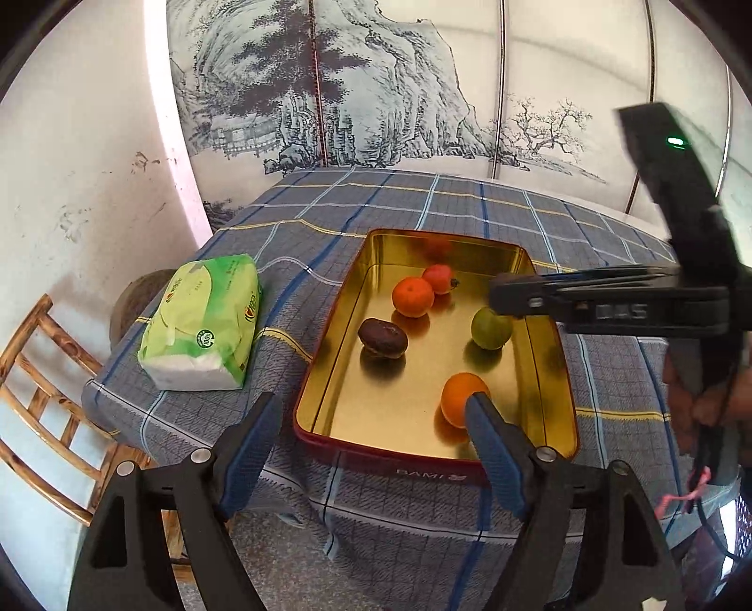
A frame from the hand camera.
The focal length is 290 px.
Q1. What does the dark brown fruit located at <382, 338> measure across? [millimetres] Digits only.
A1. 28

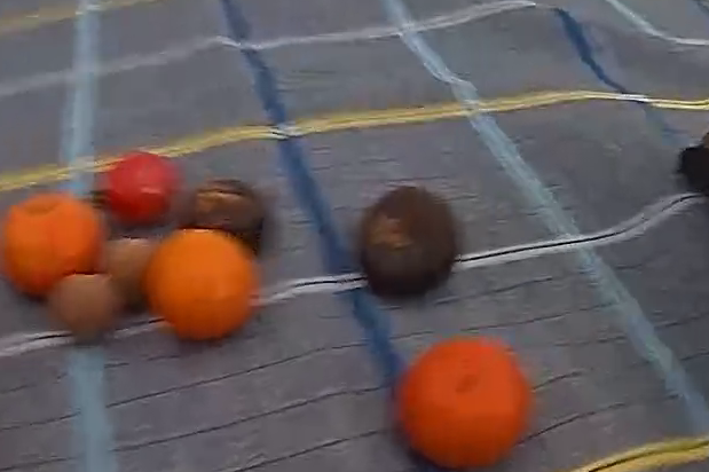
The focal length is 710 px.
Q2. What does the orange located at <462, 399> measure across? [millimetres] Digits only.
A2. 41

